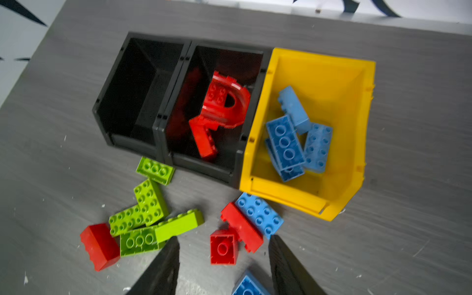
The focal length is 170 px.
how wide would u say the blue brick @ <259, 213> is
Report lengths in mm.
Approx. 33 millimeters

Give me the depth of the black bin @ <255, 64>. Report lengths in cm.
Approx. 24.4 centimeters

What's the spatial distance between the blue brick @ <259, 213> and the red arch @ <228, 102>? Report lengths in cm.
Approx. 17.3 centimeters

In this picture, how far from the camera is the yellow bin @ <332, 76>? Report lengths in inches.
Approx. 8.7 inches

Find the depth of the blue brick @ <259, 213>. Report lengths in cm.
Approx. 23.1 centimeters

